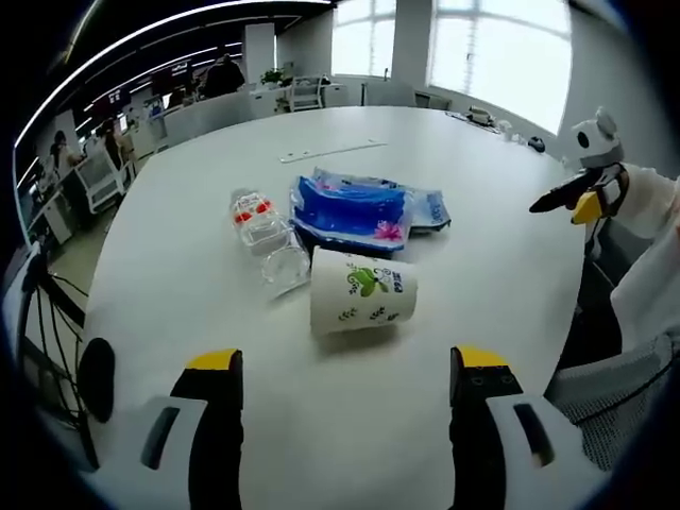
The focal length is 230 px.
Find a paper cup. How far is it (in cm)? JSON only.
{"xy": [359, 292], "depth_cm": 15.9}
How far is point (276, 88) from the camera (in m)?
2.510
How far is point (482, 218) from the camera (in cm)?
33.2
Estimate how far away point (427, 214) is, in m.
0.300
